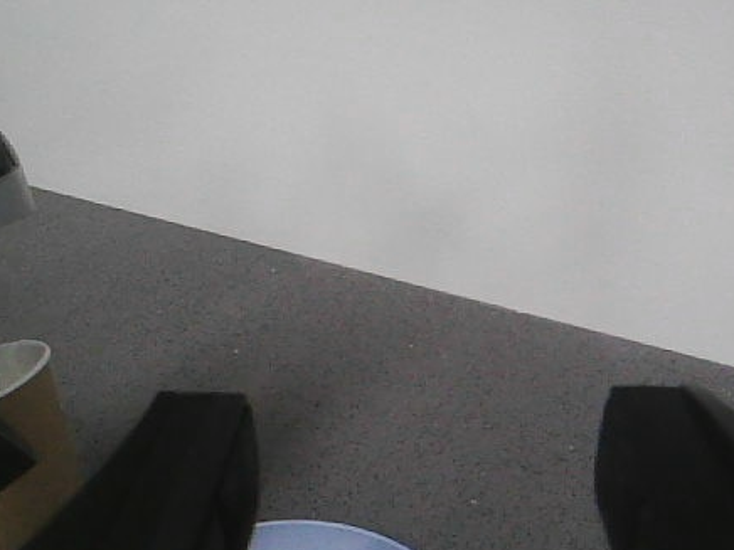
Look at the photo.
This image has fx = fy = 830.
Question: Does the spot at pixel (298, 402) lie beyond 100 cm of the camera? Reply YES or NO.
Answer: NO

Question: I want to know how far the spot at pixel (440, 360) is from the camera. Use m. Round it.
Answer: 0.65

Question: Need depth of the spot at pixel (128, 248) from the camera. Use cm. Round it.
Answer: 85

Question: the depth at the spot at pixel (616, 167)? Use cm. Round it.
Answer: 60

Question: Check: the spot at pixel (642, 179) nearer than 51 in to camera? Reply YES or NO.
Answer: YES

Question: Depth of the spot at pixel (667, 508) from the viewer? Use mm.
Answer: 90

